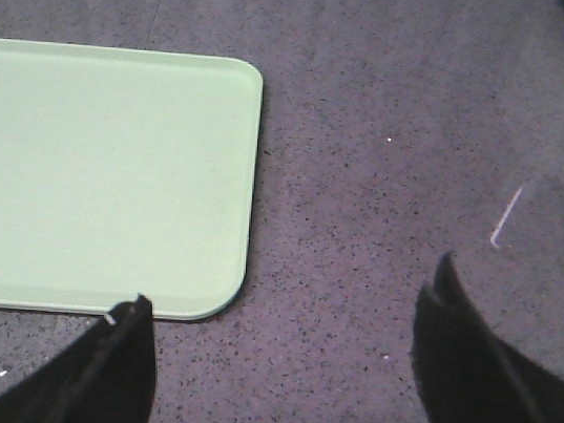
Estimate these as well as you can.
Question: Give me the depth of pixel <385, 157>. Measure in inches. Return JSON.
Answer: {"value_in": 16.6}

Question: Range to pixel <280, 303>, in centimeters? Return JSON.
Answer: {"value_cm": 33.1}

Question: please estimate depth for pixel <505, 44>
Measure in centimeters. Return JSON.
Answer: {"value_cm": 54.0}

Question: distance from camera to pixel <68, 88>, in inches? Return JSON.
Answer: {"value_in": 17.3}

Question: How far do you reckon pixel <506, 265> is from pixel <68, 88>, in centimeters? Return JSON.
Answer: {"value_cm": 37.4}

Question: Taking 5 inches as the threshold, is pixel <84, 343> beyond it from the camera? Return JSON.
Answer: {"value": false}

